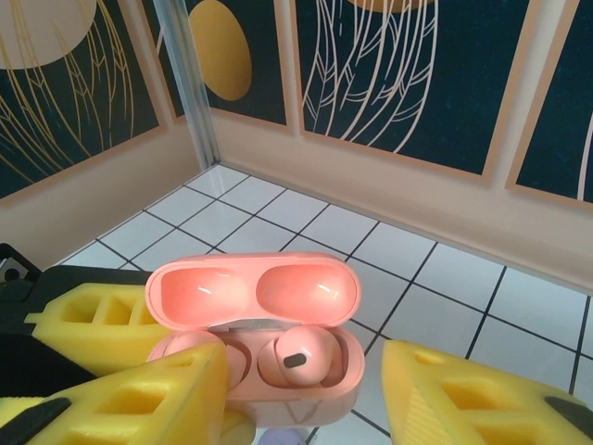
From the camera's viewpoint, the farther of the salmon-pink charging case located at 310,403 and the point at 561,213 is the point at 561,213.
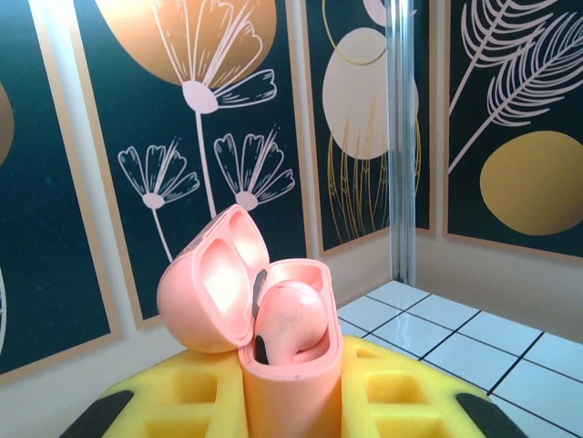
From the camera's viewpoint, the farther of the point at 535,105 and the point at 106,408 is the point at 535,105.
